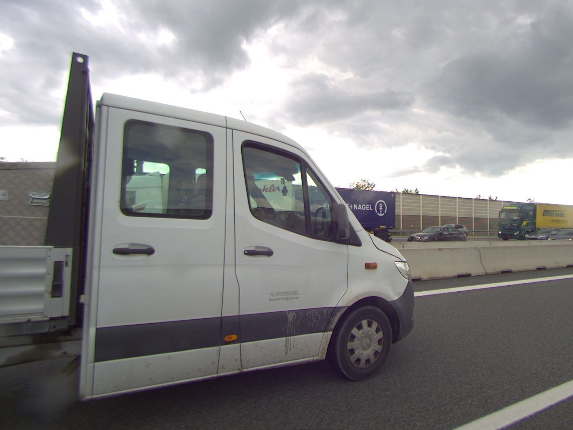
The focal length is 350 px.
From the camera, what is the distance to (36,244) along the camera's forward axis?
2.20 m

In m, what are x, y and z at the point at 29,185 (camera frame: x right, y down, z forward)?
(-1.52, -0.17, 2.22)

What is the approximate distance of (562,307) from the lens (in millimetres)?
5887

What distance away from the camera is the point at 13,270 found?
214cm

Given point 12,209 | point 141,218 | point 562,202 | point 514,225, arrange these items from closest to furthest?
point 12,209
point 141,218
point 514,225
point 562,202

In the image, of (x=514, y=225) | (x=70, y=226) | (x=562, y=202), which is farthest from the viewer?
(x=562, y=202)

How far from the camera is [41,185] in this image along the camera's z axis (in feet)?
7.43

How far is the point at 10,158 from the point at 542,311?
714 centimetres

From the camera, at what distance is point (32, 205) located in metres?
2.19

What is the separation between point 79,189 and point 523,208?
4114cm

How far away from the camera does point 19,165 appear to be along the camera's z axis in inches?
87.9

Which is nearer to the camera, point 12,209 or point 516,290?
point 12,209

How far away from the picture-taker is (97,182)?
2299 mm

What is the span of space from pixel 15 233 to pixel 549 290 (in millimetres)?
9118

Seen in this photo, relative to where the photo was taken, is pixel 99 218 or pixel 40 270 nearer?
pixel 40 270

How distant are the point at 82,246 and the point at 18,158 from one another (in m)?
0.60

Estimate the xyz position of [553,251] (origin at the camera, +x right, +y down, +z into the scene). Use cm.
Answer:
(971, 127, 1215)

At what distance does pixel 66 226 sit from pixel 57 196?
192mm

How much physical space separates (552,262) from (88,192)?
47.0 feet

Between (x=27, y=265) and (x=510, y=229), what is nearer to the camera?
(x=27, y=265)

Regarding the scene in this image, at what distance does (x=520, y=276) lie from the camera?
9.17m

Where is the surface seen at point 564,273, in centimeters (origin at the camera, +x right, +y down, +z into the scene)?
(819, 166, 981)

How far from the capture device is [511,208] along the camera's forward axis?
3540cm
